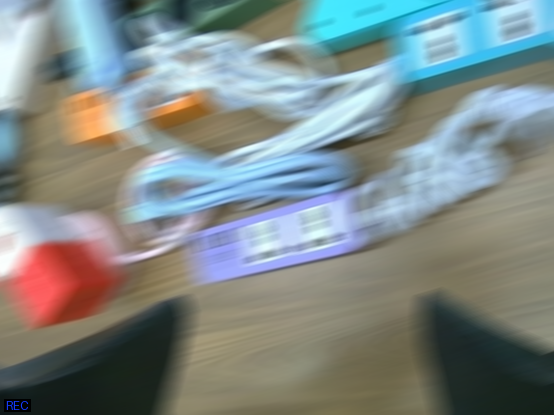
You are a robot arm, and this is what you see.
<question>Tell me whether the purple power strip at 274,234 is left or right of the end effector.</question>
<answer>Left for the purple power strip at 274,234.</answer>
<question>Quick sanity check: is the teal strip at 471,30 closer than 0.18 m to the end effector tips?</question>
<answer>no</answer>
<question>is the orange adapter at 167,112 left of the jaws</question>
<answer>yes</answer>
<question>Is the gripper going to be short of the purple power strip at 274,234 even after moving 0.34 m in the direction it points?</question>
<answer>no</answer>
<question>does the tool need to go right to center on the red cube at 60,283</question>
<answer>no</answer>
